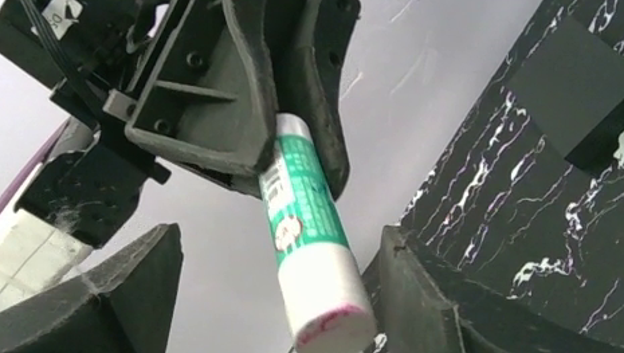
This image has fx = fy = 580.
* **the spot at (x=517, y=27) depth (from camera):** 0.751 m
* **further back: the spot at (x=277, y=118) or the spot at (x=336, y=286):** The spot at (x=277, y=118)
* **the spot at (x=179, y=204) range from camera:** 0.770 m
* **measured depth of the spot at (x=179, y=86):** 0.214 m
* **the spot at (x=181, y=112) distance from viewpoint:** 0.225 m
